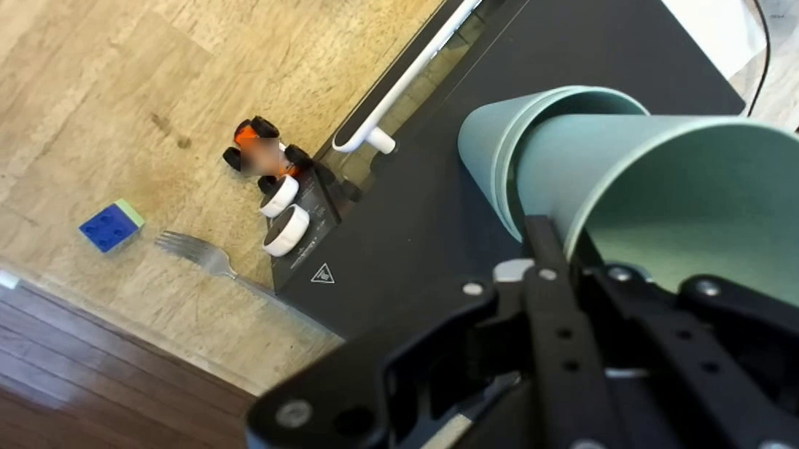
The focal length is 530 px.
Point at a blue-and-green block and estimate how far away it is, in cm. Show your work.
Location: (115, 224)
Opposite edges: (102, 211), (123, 240)
Size in the image = sqrt((123 - 102)^2 + (240 - 211)^2) = 36 px
Physical size: about 3.2 cm
Distance = focal length * physical size / size in the image = 530 * 3.2 / 36 = 47.1 cm
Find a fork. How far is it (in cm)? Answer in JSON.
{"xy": [183, 246], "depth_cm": 54.1}
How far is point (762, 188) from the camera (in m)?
0.189
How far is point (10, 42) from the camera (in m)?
0.472
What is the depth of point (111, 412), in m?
1.466
